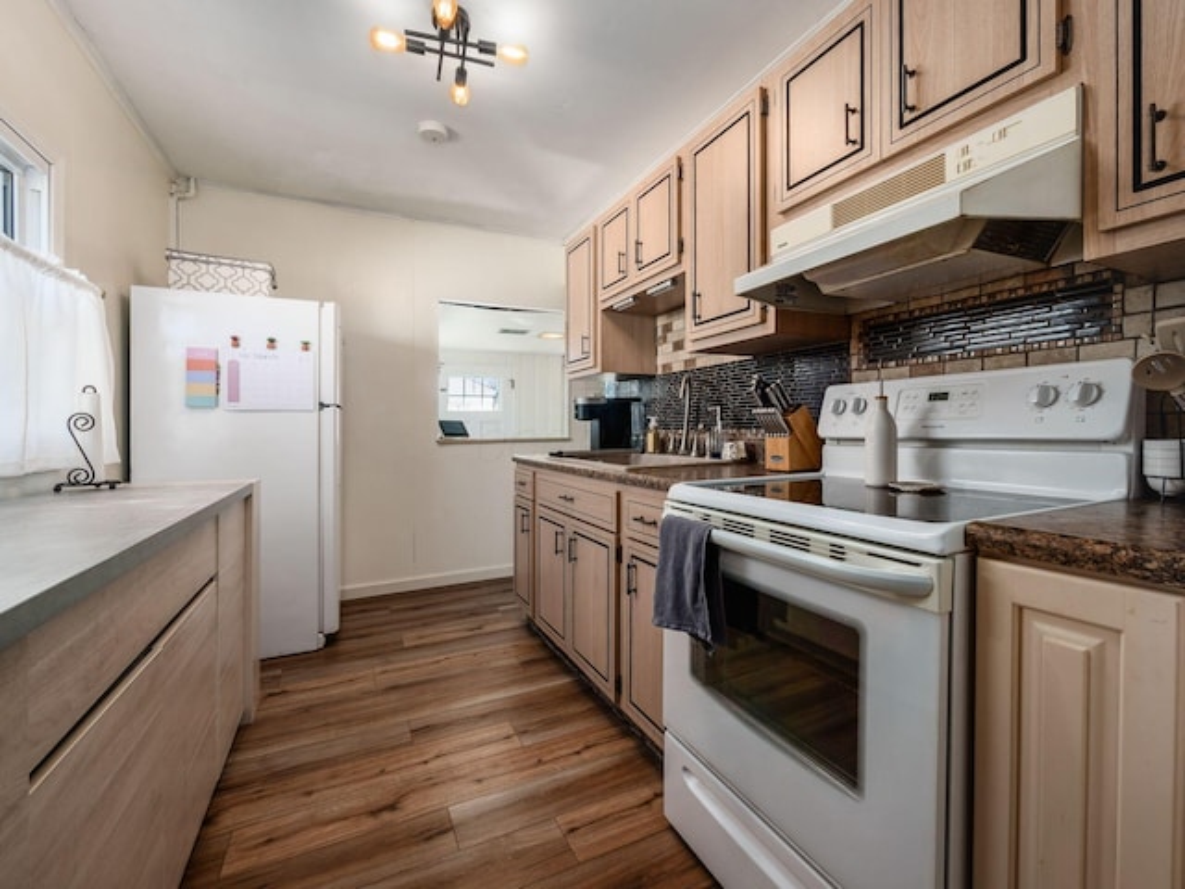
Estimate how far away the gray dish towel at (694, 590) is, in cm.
123.5
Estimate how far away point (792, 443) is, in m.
1.756
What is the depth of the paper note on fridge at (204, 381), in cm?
231.1
